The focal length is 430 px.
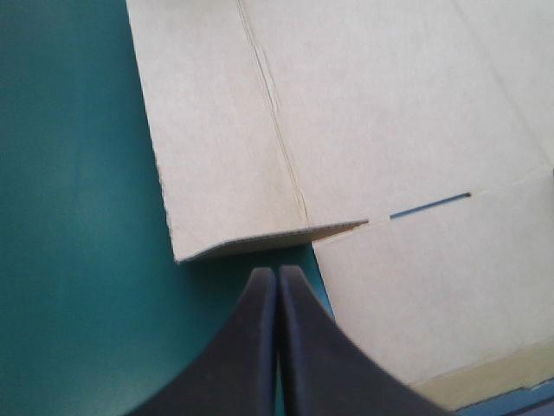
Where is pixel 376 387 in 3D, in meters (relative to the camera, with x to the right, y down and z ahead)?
(0.015, 0.030, 0.064)

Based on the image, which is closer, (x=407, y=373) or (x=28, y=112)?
(x=407, y=373)

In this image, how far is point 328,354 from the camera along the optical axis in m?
0.07

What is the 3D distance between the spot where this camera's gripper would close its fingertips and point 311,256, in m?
0.17

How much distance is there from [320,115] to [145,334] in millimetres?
194

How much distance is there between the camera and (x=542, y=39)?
32.9cm

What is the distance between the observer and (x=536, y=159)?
294 millimetres

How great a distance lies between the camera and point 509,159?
296mm

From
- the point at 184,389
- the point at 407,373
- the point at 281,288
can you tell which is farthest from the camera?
the point at 407,373

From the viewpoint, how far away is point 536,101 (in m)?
0.31

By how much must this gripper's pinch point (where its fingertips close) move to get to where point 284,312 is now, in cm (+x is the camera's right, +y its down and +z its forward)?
(0.1, -0.4, -2.7)

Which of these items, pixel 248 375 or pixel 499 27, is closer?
pixel 248 375

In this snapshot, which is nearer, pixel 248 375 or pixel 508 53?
pixel 248 375

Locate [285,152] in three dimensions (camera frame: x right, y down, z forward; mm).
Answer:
(9, -25, 313)

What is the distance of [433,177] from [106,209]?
0.23 metres

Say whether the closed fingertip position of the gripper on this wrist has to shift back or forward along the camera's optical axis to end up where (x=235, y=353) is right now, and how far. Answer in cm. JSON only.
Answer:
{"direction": "back", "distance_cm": 4.4}

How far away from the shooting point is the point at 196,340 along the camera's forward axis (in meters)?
0.27

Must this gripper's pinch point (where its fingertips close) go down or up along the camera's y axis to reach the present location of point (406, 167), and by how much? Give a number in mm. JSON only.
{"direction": "up", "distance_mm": 45}

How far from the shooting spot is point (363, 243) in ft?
0.93

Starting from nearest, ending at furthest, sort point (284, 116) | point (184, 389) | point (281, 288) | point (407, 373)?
point (184, 389)
point (281, 288)
point (407, 373)
point (284, 116)

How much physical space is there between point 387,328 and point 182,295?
0.13 meters

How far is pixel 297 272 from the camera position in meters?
0.11

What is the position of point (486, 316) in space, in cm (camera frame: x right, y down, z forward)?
(12.8, 7.8, 25.9)

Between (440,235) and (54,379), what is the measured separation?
0.856 feet

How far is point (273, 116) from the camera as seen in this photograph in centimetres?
32.6

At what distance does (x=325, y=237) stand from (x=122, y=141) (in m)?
0.17

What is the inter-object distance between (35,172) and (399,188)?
27.0cm
